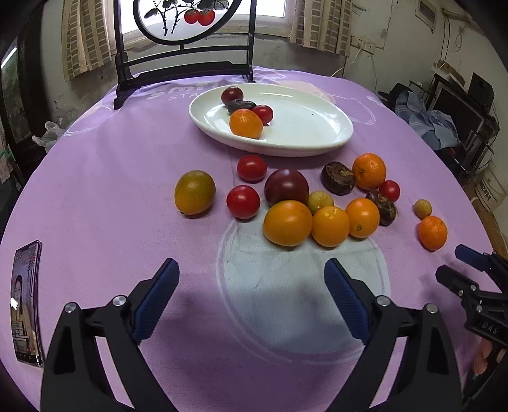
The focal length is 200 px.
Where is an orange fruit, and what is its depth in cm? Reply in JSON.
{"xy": [246, 123], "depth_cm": 22.5}
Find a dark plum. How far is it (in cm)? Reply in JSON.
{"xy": [286, 186], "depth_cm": 16.6}
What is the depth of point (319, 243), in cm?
15.8
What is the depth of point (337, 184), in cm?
19.7
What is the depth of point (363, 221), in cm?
15.2
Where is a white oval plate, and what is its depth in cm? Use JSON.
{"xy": [302, 126], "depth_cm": 28.8}
